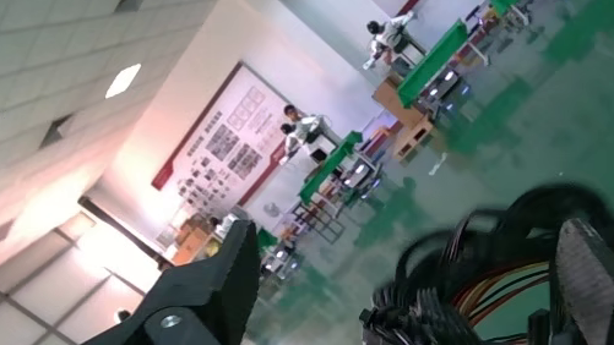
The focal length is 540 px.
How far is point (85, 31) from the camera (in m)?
4.199
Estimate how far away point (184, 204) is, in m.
6.796
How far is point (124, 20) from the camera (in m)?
4.590
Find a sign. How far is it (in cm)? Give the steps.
Position in the image: (218, 162)
Endpoints: (195, 125), (263, 175)
Size in pixels = sqrt((263 - 195)^2 + (175 - 125)^2) = 84 px
Physical size: about 100.7 cm
Distance = focal length * physical size / size in pixels = 540 * 100.7 / 84 = 647.4 cm
